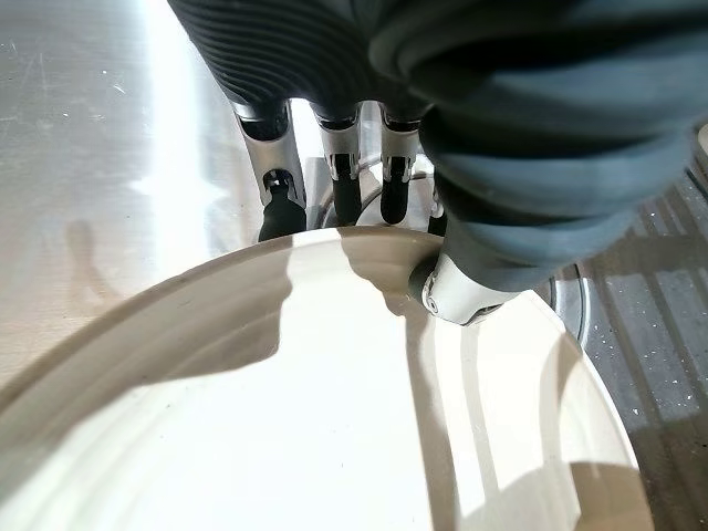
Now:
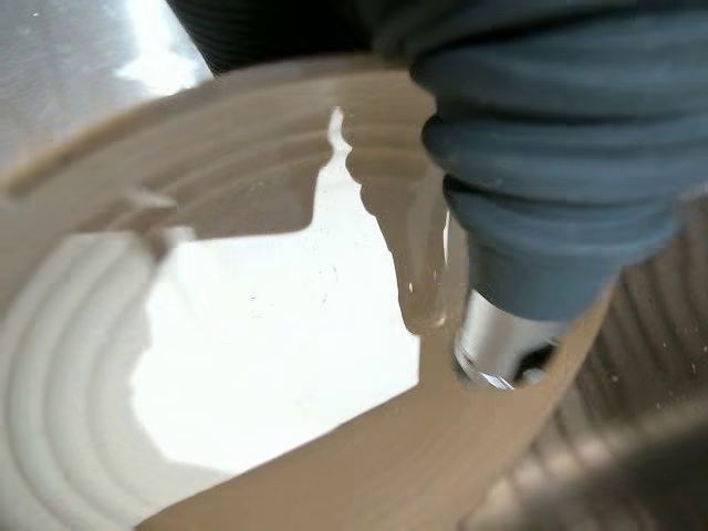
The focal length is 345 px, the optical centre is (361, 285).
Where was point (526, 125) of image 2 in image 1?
on the gripper
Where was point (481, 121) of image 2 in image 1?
on the gripper
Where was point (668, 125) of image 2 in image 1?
on the gripper
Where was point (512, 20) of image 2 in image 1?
on the gripper
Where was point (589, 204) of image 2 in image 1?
on the gripper
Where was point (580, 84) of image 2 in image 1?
on the gripper
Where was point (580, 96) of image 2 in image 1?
on the gripper
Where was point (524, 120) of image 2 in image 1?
on the gripper
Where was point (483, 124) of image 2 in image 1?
on the gripper
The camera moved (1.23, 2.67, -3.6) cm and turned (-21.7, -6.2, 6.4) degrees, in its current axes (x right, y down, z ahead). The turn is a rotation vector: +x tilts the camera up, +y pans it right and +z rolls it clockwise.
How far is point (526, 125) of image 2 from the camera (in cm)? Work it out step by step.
Same point in image 1: it moves with the camera, so can't triangulate
Depth by eye ≈ 5.3 cm
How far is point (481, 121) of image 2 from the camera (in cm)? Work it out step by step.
Same point in image 1: it moves with the camera, so can't triangulate
Depth by eye ≈ 5.6 cm
